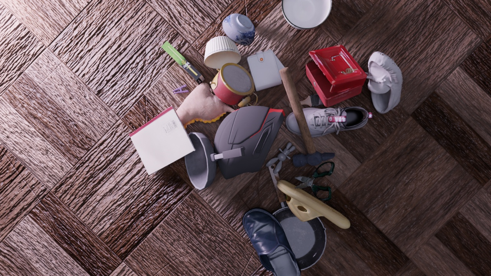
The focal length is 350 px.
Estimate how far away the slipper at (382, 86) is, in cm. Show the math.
Edges: (382, 52), (382, 113)
Actual size across the view ≈ 18.0 cm
Apparent size = 113 - 52 = 61 px
Distance from the camera = focal length × actual size / apparent size = 350 × 18.0 / 61 = 103.3 cm
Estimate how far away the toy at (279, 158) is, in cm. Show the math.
Edges: (295, 146), (273, 172)
Actual size across the view ≈ 10.7 cm
Apparent size = √((295 - 273)² + (172 - 146)²) = 34 px
Distance from the camera = focal length × actual size / apparent size = 350 × 10.7 / 34 = 110.1 cm
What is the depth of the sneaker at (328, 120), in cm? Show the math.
Edges: (286, 119), (371, 117)
Actual size across the view ≈ 26.2 cm
Apparent size = √((371 - 286)² + (119 - 117)²) = 85 px
Distance from the camera = focal length × actual size / apparent size = 350 × 26.2 / 85 = 107.9 cm
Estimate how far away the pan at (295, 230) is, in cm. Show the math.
Edges: (270, 165), (318, 260)
Actual size across the view ≈ 34.4 cm
Apparent size = √((318 - 270)² + (260 - 165)²) = 106 px
Distance from the camera = focal length × actual size / apparent size = 350 × 34.4 / 106 = 113.6 cm
